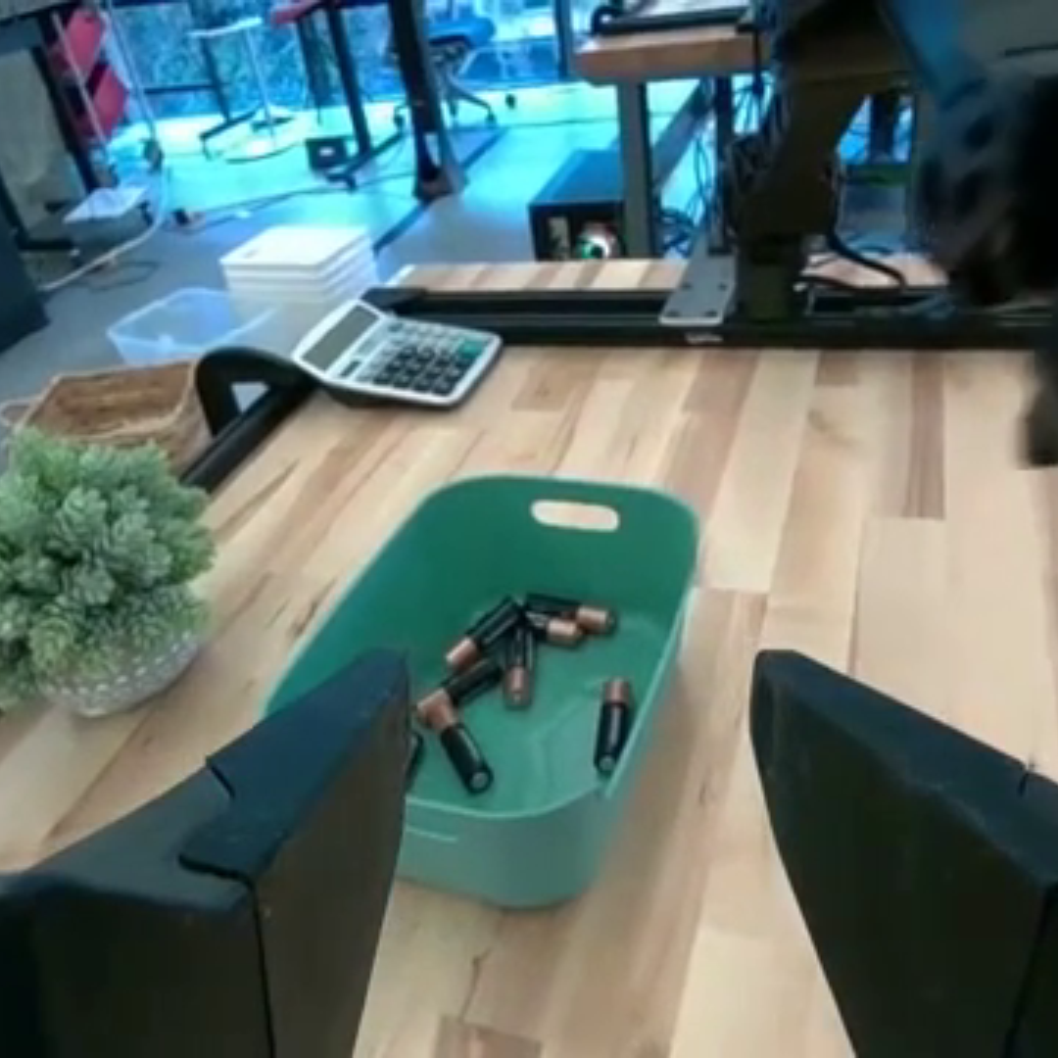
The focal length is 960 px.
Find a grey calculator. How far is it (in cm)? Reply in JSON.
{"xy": [401, 351], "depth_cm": 80.4}
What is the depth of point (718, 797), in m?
0.418
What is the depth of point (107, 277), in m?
4.093
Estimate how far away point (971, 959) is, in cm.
6.6
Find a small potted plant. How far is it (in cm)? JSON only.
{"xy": [66, 574], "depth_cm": 45.2}
